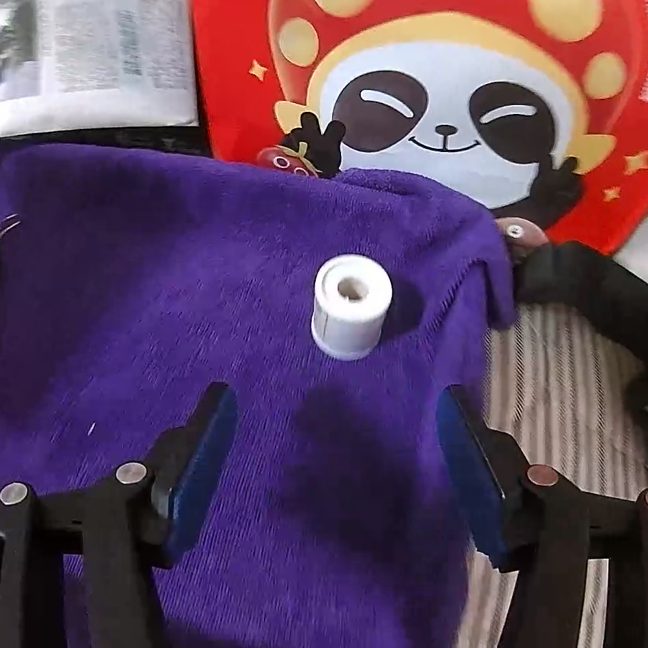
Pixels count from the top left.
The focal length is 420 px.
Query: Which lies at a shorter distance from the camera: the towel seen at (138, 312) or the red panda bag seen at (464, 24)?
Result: The red panda bag.
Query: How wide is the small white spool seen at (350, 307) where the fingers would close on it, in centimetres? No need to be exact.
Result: Something like 3 centimetres.
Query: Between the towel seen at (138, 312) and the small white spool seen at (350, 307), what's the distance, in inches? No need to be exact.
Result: The distance is about 4 inches.
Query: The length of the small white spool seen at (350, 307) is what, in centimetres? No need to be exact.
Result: 4 centimetres.
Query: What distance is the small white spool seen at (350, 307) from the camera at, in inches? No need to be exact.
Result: Somewhere near 6 inches.
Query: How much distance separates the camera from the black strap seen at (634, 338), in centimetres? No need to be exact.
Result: Estimated at 18 centimetres.
